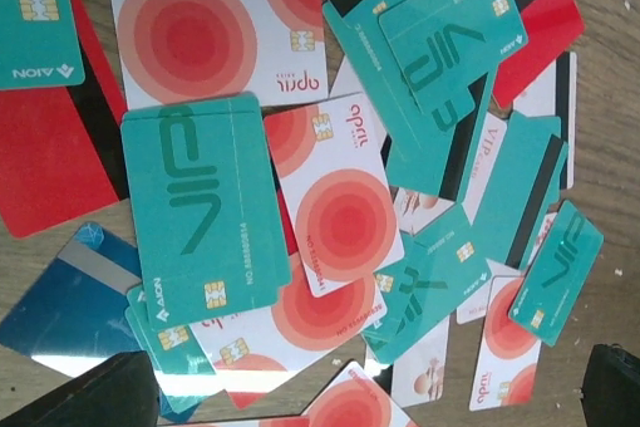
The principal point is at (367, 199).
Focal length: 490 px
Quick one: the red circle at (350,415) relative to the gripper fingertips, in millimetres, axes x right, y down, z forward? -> (-10, 80, 164)
